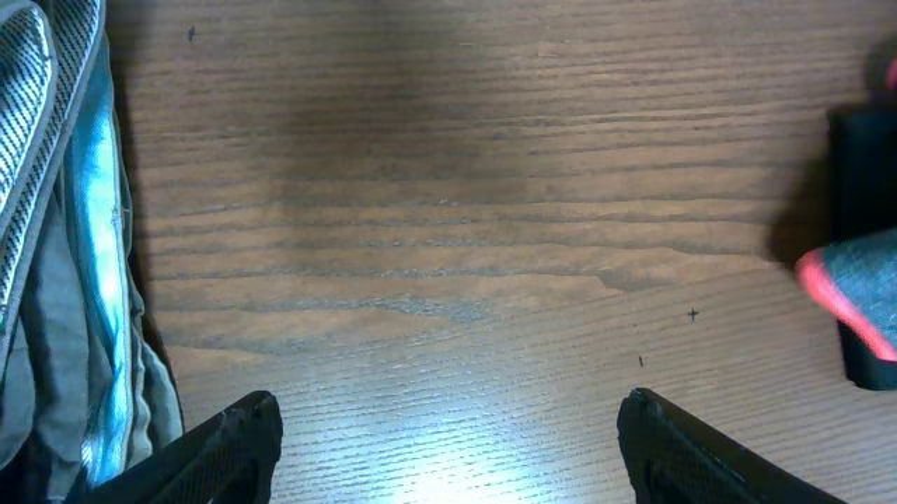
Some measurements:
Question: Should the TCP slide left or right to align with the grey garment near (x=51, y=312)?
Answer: Left, I think.

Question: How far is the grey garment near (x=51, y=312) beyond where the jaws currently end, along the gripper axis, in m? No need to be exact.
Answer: It's 0.07 m.

